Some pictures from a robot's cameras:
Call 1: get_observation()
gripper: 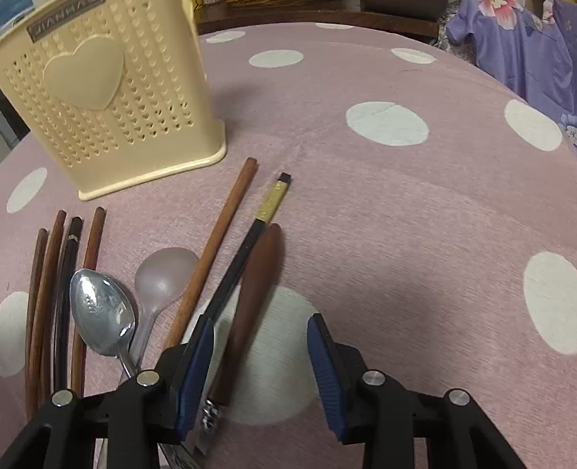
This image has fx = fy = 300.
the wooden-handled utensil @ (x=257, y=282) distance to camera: 143 millimetres
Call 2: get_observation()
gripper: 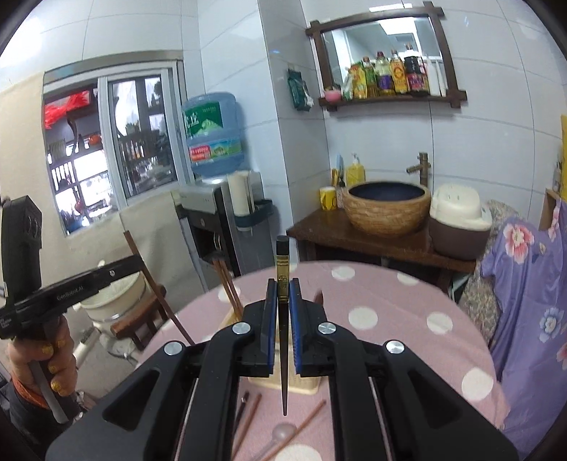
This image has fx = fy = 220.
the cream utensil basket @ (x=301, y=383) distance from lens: 304 millimetres
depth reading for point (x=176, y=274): 1116 millimetres
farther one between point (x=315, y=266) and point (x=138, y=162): Point (x=138, y=162)
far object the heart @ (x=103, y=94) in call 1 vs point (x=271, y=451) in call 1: The heart @ (x=103, y=94) in call 1
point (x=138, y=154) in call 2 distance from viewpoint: 934 millimetres
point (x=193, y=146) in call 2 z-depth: 887 millimetres
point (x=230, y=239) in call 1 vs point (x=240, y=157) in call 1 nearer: Point (x=230, y=239) in call 1
